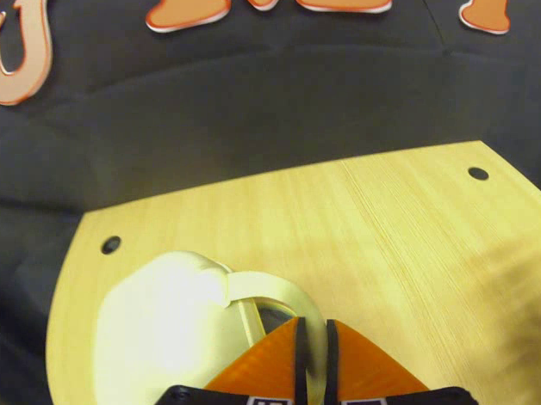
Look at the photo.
Operator: Can you tell how far the spot at (272, 347) is from the camera?
1) 0.108 meters
2) 0.068 meters
Robot: 1
Operator: Tell me how far into the scene the spot at (117, 178) sits, measured from the camera.
1) 0.284 meters
2) 0.589 meters
3) 0.137 meters
4) 1.221 meters
Robot: 2
Operator: depth from camera for the spot at (501, 116)
1) 0.549 meters
2) 0.352 meters
3) 0.145 meters
4) 0.226 meters
Robot: 1
Operator: Order the spot at (369, 50) and the spot at (404, 151) by distance to the camera: which is closest?
1) the spot at (369, 50)
2) the spot at (404, 151)
Robot: 1
Operator: Between the spot at (501, 116) and the spot at (272, 347), how far is it?
1) 0.868 meters
2) 0.441 meters
Robot: 1
Operator: Of the two, the spot at (509, 306) and the spot at (301, 109), which one is farther back?
1) the spot at (509, 306)
2) the spot at (301, 109)
Robot: 2
